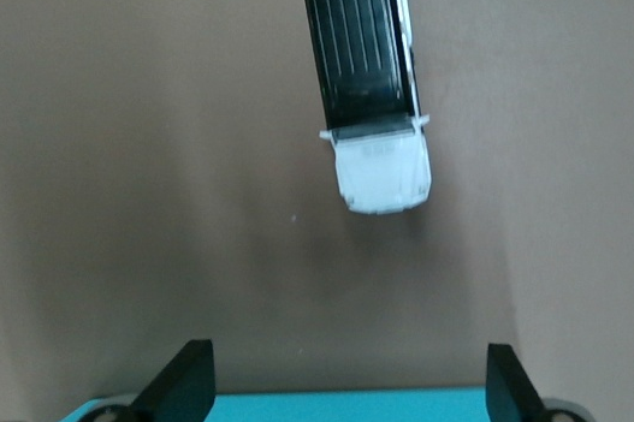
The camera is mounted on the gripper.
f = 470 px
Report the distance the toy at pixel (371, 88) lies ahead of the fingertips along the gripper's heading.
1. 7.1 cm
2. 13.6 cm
1. 7.1 cm
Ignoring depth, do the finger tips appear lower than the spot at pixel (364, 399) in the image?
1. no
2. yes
1. no
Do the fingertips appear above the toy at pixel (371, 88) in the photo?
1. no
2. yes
1. no
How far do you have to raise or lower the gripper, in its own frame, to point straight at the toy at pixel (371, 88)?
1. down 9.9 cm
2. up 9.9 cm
2. up 9.9 cm
